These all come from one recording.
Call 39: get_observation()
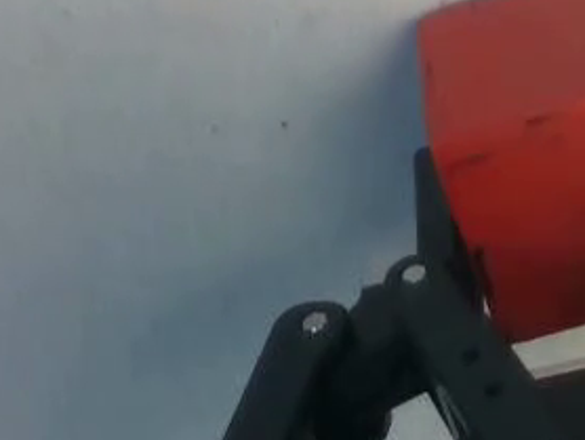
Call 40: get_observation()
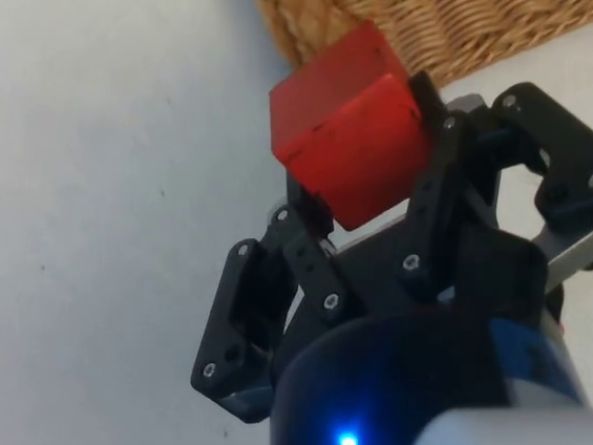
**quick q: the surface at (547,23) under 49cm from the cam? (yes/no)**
yes

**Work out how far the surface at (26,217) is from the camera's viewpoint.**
around 45.6cm

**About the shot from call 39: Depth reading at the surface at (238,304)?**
around 29.9cm

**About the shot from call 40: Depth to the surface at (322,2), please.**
around 35.7cm

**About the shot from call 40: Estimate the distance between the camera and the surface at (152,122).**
around 41.9cm

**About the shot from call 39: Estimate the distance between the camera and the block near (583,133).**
around 20.9cm

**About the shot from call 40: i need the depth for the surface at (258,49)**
around 39.4cm

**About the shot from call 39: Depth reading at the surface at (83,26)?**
around 26.1cm

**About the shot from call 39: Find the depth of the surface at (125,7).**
around 25.9cm

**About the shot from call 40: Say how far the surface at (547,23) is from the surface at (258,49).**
around 16.6cm

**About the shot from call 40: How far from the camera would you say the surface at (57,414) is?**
around 56.3cm

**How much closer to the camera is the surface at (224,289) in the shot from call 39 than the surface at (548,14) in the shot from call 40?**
5.7cm

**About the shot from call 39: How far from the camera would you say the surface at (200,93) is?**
around 26.9cm

